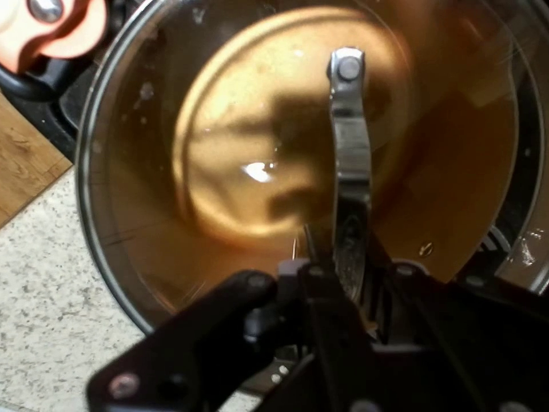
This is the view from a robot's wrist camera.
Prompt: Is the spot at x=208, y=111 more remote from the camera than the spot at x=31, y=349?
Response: no

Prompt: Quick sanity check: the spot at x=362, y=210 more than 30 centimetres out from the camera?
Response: no

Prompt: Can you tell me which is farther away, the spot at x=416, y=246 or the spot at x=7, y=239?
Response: the spot at x=7, y=239

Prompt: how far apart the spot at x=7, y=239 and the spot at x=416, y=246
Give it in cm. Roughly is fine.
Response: 41 centimetres

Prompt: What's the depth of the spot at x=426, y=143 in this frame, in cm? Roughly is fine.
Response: 32 centimetres

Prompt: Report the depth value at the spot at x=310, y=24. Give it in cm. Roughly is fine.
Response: 31 centimetres

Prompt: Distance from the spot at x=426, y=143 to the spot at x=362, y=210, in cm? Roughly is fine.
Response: 19 centimetres

